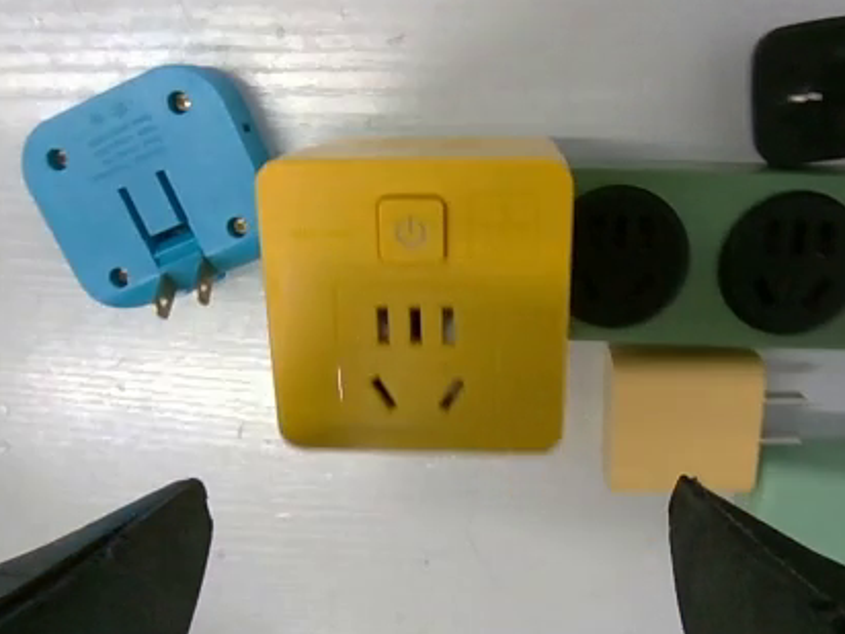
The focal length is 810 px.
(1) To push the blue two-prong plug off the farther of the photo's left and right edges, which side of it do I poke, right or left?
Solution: Left.
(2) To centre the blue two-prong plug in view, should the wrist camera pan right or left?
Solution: Left.
